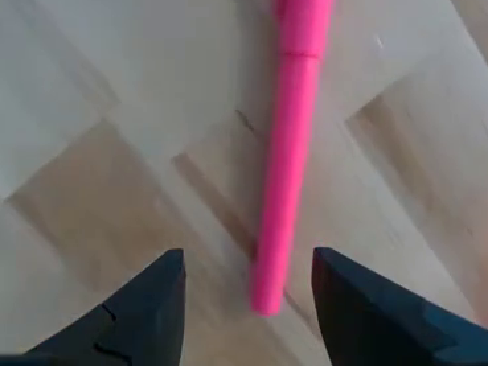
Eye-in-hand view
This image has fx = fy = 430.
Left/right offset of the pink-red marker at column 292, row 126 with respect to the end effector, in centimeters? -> right 1.1
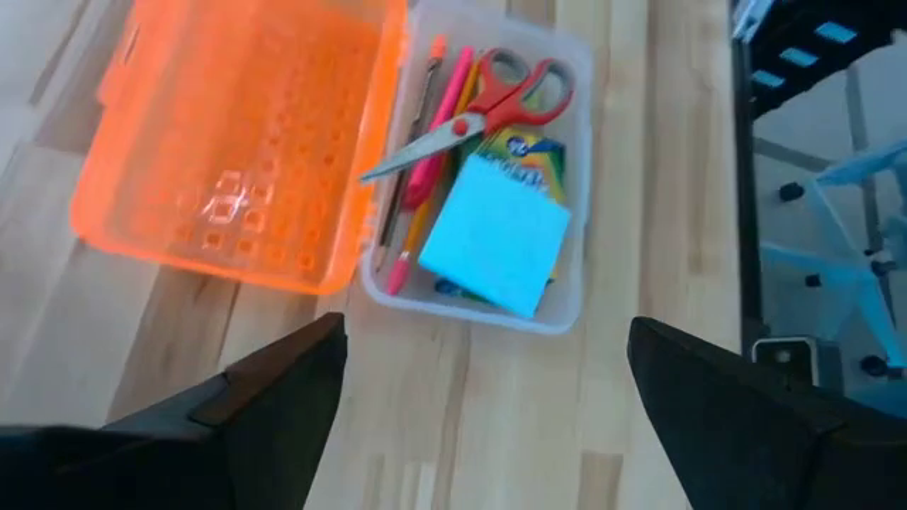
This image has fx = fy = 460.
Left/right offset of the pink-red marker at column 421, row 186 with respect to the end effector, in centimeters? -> left 3.4
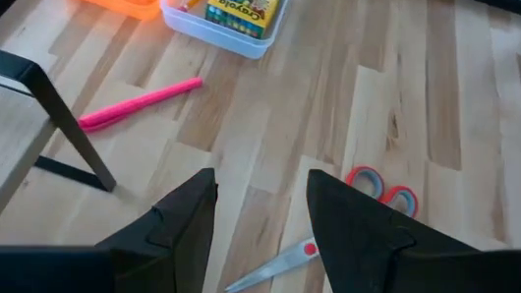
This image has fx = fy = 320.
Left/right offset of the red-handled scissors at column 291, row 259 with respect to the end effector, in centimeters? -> right 3.7
